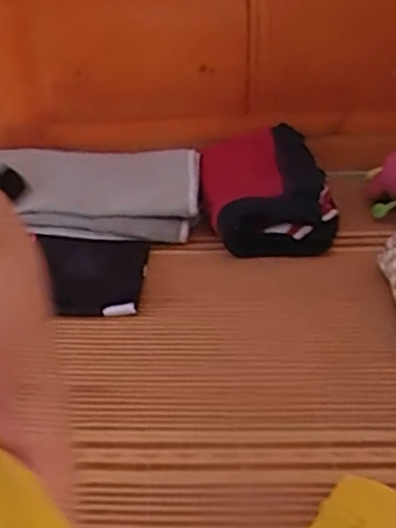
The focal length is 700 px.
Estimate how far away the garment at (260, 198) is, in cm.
98.3
